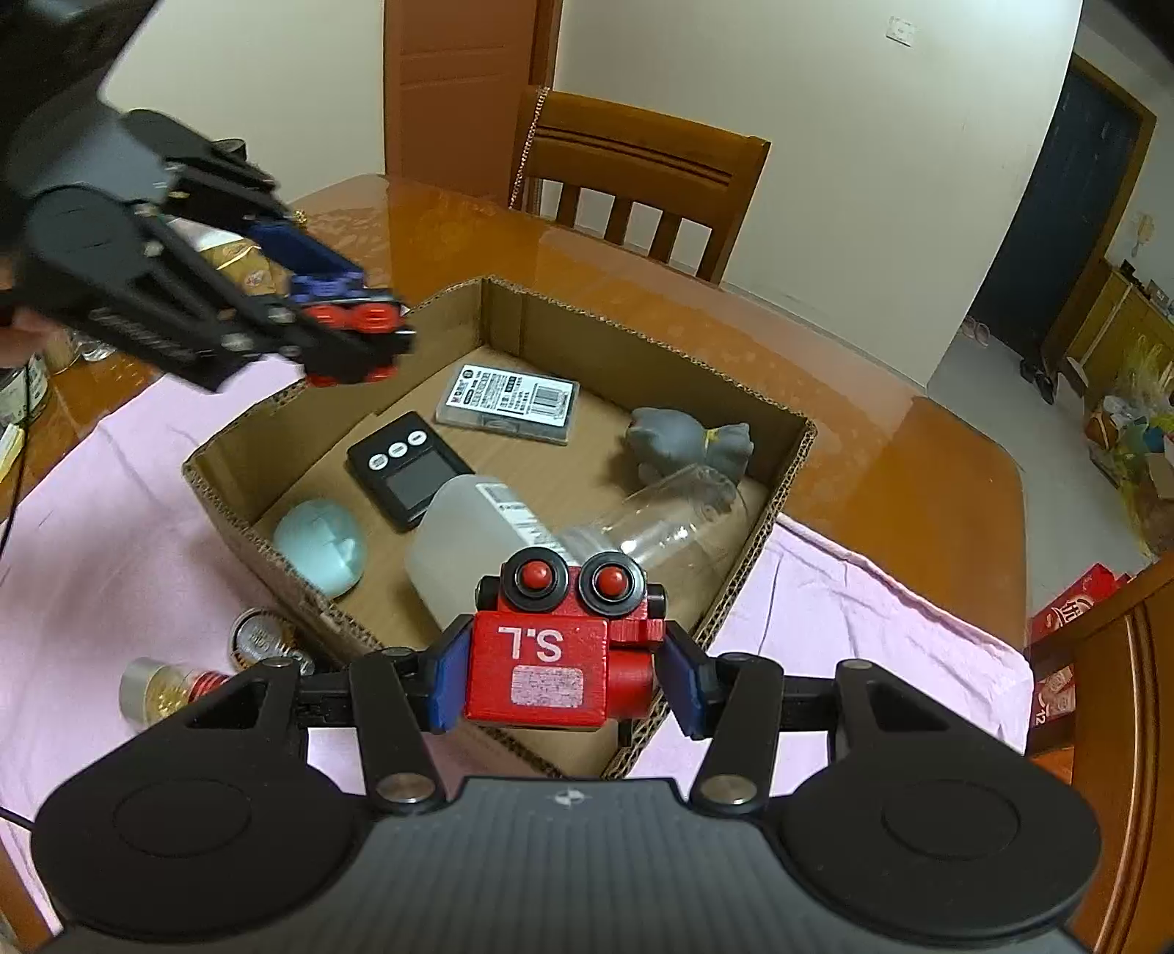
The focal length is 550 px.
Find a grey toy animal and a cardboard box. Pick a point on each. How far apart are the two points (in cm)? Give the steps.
Grey toy animal: pixel (666, 442), depth ~ 29.9 cm
Cardboard box: pixel (283, 455), depth ~ 28.6 cm
Gap across the image ~ 22.0 cm
Depth gap = 29.9 - 28.6 = 1.3 cm
Total distance = sqrt(gap across the image**2 + depth gap**2) = sqrt(22.0**2 + 1.3**2) = 22.0 cm
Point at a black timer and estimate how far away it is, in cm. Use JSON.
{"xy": [401, 465], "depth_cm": 30.3}
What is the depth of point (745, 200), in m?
0.662
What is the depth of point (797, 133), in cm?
141.9
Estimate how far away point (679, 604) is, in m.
0.279
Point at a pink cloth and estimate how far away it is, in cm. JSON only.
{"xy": [813, 604], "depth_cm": 30.5}
